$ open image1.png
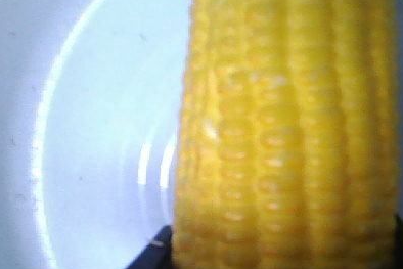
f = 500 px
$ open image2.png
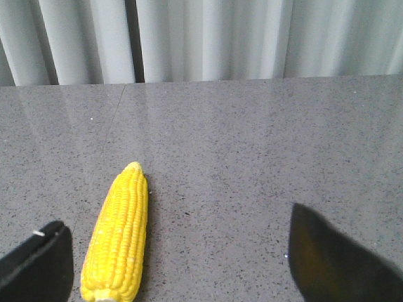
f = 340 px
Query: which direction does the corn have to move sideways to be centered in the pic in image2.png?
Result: right
